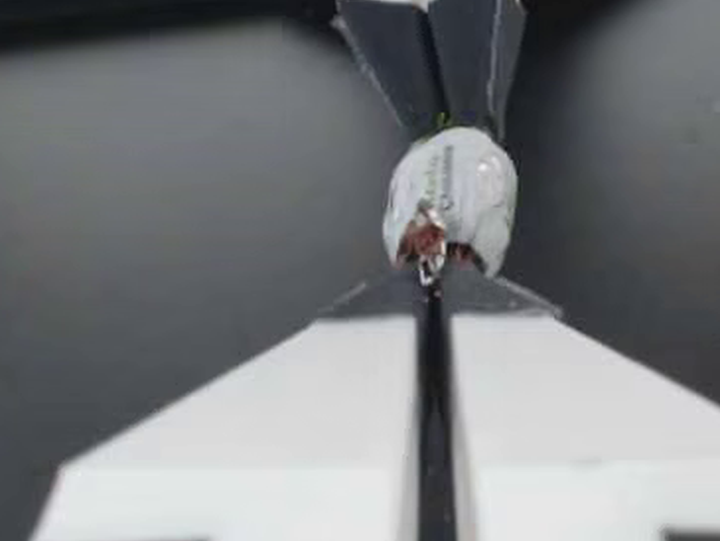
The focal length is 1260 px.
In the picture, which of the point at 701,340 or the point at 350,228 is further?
the point at 350,228

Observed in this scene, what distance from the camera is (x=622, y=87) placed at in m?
0.512

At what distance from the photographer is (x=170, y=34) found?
0.610m

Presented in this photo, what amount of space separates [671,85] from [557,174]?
0.071 m

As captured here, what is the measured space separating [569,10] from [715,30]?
68 millimetres

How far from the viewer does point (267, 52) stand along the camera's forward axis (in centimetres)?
58.2

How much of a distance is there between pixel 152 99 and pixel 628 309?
252mm

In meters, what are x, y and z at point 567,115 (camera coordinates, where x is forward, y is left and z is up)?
(0.505, -0.084, 0.063)

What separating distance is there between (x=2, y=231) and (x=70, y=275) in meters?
0.047

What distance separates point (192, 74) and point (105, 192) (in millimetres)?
86

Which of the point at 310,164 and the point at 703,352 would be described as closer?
the point at 703,352

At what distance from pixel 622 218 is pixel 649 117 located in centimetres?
6.3

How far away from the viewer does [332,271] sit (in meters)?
0.460

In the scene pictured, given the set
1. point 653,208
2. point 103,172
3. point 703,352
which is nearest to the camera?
point 703,352

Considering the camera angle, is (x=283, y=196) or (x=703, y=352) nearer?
(x=703, y=352)

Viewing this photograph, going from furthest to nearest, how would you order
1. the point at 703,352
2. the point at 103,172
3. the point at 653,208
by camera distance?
the point at 103,172 > the point at 653,208 > the point at 703,352

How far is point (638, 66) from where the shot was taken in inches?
20.54

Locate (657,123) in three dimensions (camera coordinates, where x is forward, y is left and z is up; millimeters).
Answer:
(490, -118, 58)

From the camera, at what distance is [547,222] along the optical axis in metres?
0.459

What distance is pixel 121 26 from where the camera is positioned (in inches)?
24.60

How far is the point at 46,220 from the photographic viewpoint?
516mm

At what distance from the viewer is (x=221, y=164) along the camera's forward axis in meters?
0.522

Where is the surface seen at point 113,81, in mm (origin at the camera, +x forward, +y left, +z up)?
(586, 113, 87)
